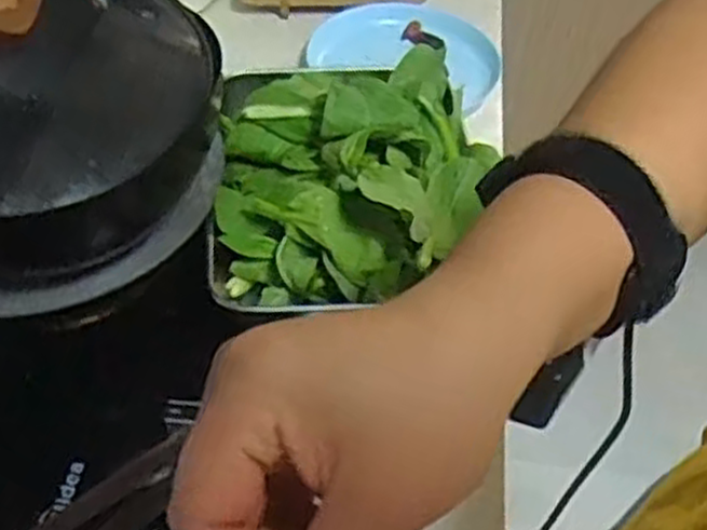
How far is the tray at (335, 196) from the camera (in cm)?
64.1
